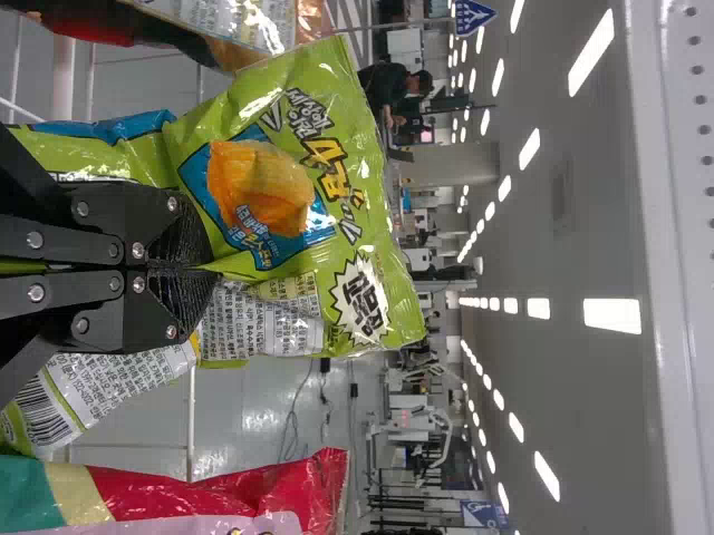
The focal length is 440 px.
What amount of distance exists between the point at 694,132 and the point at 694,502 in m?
0.181

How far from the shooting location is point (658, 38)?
0.753 ft

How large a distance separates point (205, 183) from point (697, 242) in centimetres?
23.2

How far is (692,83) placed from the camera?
8.87 inches

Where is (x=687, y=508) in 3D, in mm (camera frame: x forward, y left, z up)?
(205, -153, -115)

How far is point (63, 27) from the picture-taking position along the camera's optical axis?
223 millimetres

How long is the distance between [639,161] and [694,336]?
0.298 ft

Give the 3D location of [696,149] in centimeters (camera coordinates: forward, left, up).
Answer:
(22.1, -17.0, 5.9)

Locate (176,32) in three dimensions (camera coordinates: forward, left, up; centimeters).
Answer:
(22.8, 9.7, 12.2)

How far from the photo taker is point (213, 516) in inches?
7.45

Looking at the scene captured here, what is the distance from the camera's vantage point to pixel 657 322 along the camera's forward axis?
8.40 inches

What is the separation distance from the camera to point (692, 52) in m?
0.227

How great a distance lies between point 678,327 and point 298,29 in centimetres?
25.5

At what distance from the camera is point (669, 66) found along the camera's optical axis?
228 millimetres

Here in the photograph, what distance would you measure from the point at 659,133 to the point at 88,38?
30.4 cm

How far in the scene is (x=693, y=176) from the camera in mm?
220

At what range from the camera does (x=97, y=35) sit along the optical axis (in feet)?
0.761
